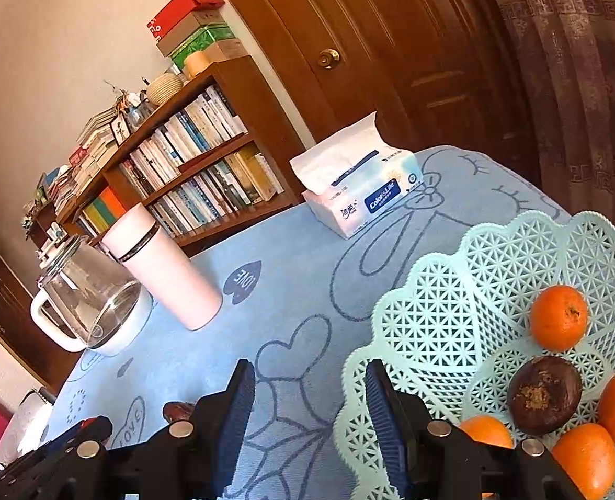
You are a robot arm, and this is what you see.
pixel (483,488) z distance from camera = 2 inches
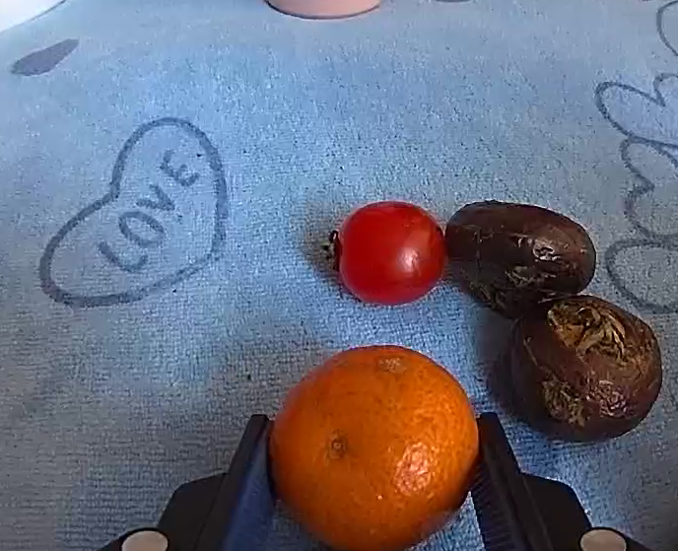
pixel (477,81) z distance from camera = 10 inches
